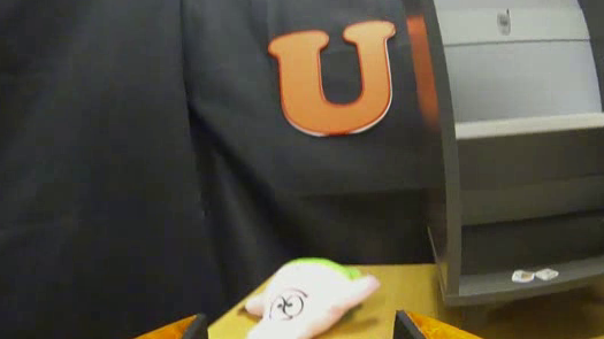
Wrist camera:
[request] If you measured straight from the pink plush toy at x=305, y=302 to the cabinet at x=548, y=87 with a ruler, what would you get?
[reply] 579 mm
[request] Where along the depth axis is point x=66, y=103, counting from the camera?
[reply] 654 mm
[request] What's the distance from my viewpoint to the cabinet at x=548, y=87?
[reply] 526 mm
